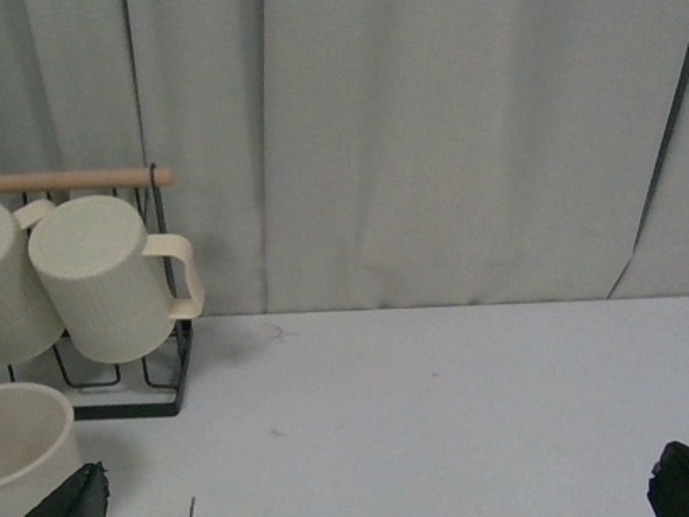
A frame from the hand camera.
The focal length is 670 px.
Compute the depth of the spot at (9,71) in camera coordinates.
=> Roughly 0.494 m.
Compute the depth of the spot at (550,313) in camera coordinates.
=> Roughly 0.662 m.
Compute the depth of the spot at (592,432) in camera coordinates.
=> Roughly 0.506 m.
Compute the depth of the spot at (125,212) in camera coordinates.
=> Roughly 0.442 m.
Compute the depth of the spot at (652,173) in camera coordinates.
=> Roughly 0.622 m.
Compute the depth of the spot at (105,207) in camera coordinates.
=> Roughly 0.443 m.
